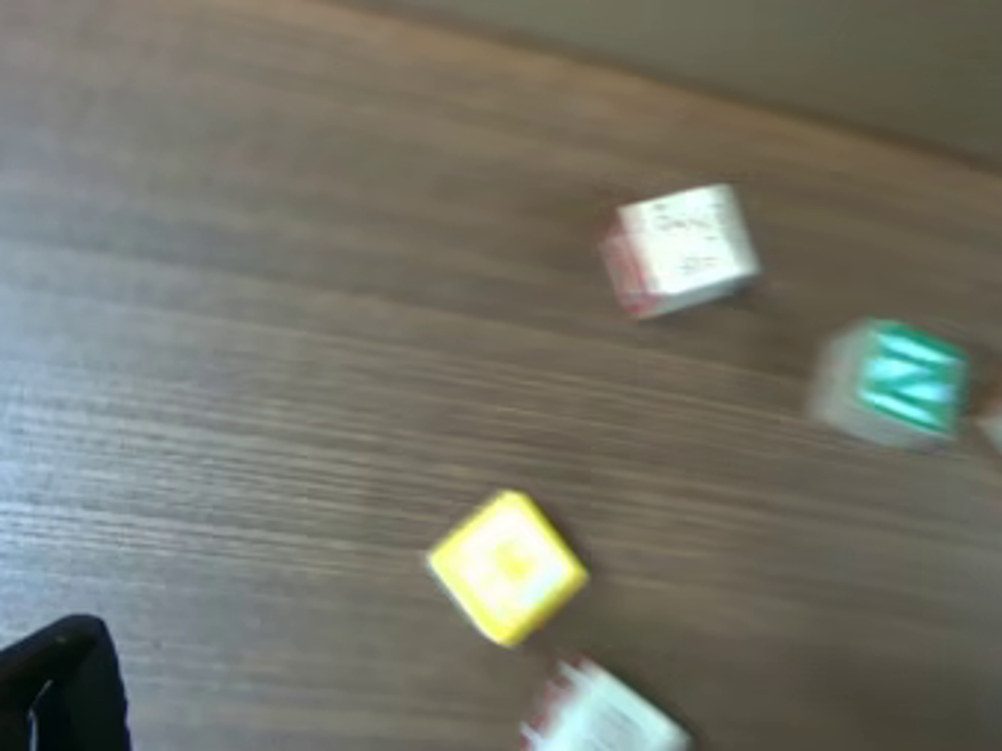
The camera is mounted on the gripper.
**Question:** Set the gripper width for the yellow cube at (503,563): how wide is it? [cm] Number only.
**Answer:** 3.1

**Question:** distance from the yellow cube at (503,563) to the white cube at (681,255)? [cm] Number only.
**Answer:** 10.3

